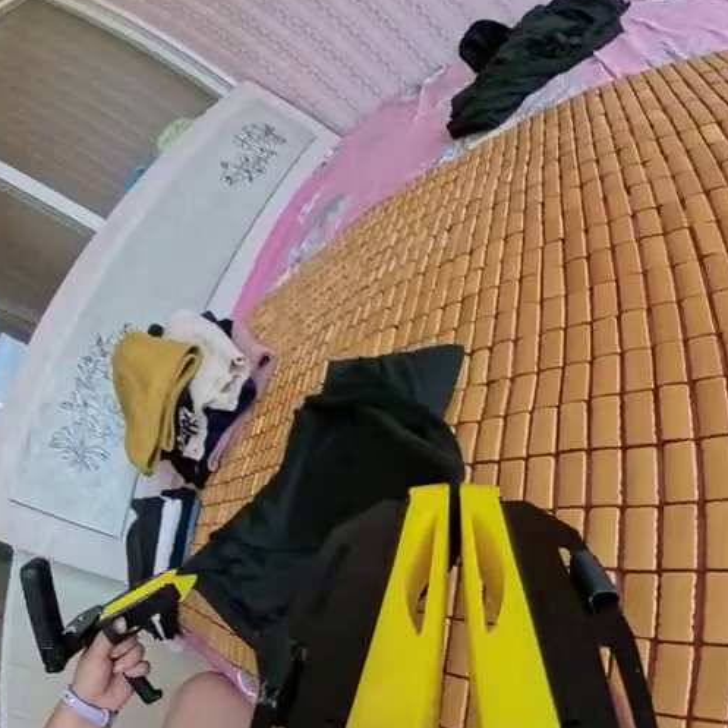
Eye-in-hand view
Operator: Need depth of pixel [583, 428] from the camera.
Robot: 232mm.
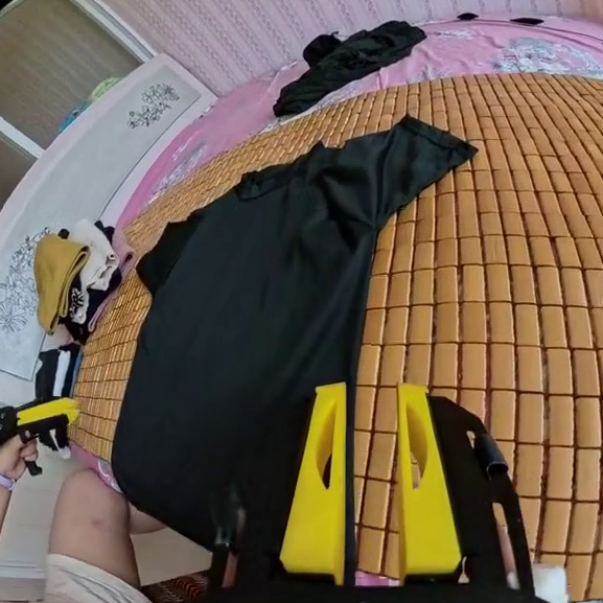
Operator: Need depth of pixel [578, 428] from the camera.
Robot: 124mm.
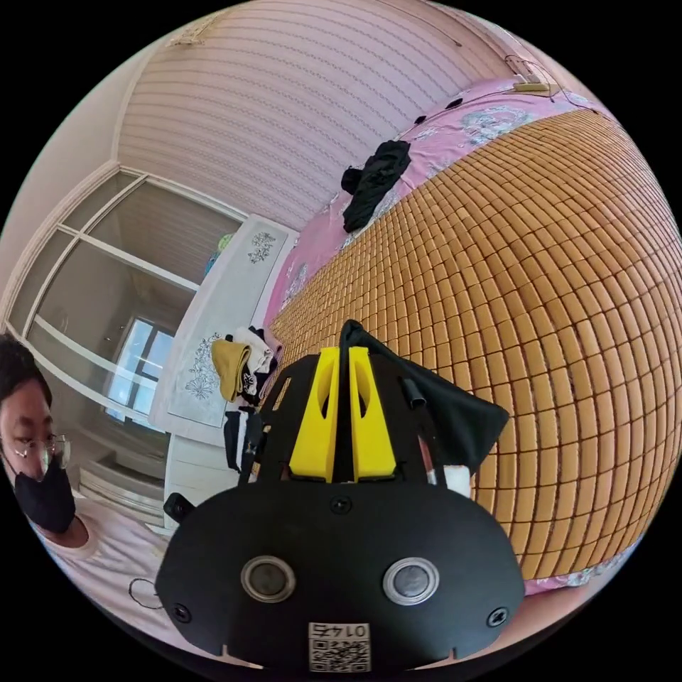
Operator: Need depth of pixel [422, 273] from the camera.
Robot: 324mm.
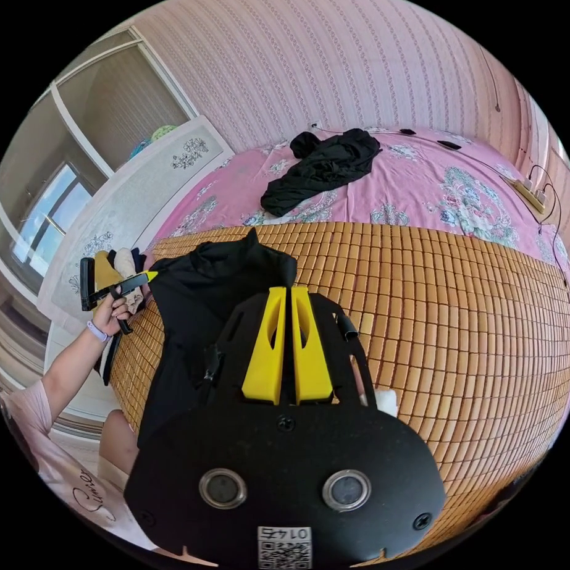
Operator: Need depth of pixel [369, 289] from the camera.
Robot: 280mm.
